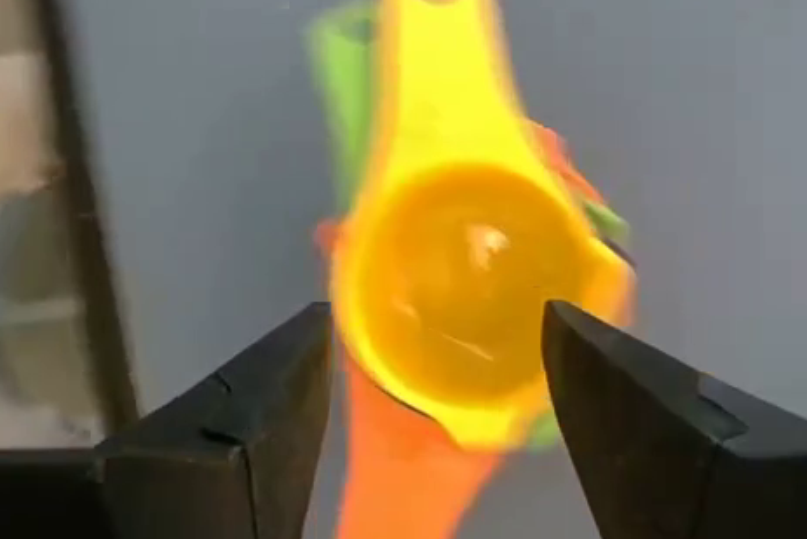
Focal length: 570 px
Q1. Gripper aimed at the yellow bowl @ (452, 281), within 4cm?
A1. Yes

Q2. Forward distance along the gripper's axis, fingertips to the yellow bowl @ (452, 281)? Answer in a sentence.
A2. Moving straight along its axis, the tool tip reaches the level of the yellow bowl @ (452, 281) after 2.2in.

